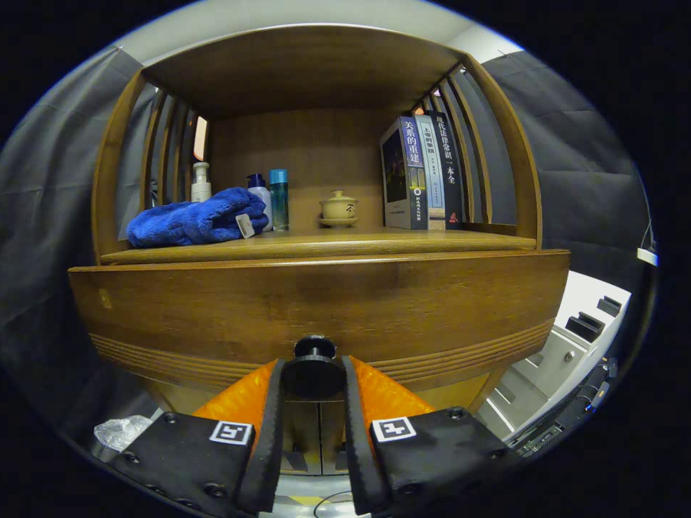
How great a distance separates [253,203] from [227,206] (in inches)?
3.61

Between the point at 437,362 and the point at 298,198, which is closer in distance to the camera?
the point at 437,362

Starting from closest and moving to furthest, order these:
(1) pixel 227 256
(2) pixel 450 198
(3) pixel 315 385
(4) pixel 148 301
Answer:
(3) pixel 315 385, (4) pixel 148 301, (1) pixel 227 256, (2) pixel 450 198

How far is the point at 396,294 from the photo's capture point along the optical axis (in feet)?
0.538

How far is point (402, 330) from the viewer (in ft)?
0.556

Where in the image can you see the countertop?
(314, 244)

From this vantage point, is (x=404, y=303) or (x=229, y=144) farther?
(x=229, y=144)

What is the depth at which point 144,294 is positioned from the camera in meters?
0.143

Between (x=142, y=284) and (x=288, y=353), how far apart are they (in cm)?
14.1

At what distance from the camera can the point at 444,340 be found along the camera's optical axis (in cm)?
17.6

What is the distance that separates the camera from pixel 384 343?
6.67 inches

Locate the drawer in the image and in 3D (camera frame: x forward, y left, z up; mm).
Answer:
[318,309], at (159, 18, -40)

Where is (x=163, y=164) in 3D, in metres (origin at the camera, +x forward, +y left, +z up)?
(0.301, 0.322, 0.209)

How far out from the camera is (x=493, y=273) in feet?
0.568

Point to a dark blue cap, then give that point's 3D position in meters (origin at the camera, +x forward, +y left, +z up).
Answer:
(257, 180), at (0.459, 0.185, 0.197)

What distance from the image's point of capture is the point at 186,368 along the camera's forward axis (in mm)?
155

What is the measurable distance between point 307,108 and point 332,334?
633mm

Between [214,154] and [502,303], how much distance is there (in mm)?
693

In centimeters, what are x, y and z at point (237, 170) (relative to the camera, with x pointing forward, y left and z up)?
(52.1, 27.0, 26.8)

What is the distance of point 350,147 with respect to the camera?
21.35 inches
